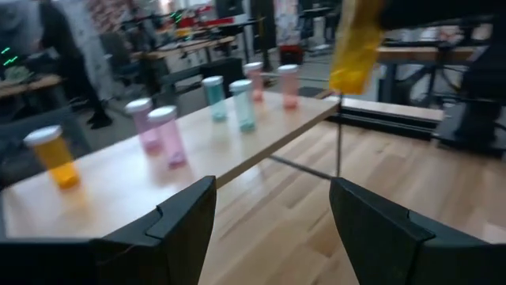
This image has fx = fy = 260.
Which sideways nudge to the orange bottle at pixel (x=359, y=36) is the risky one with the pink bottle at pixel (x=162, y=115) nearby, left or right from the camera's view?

Left.

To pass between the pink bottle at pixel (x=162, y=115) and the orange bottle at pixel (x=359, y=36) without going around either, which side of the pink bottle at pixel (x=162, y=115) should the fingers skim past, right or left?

Right.

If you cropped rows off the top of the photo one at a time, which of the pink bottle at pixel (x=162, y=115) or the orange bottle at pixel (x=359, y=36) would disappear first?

The orange bottle.

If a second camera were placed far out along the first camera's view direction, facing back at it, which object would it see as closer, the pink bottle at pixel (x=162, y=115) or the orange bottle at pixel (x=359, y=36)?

The pink bottle.

